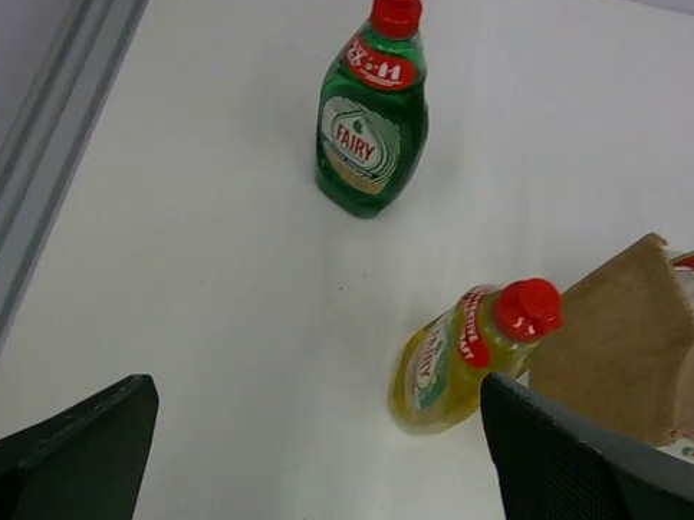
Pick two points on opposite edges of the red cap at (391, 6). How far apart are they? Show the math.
Real size ≈ 2.8 cm
Edge pixels: (374, 6), (421, 6)
Size in pixels = 421 - 374 = 47 px
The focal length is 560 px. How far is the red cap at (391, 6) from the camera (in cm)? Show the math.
Distance from the camera = focal length · real size / size in pixels = 560 · 2.8 / 47 = 33.4 cm
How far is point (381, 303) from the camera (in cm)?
47.6
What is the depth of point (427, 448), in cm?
44.0
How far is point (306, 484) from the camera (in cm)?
42.5
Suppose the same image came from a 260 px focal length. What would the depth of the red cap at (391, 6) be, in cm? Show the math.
Distance from the camera = focal length · real size / size in pixels = 260 · 2.8 / 47 = 15.5 cm
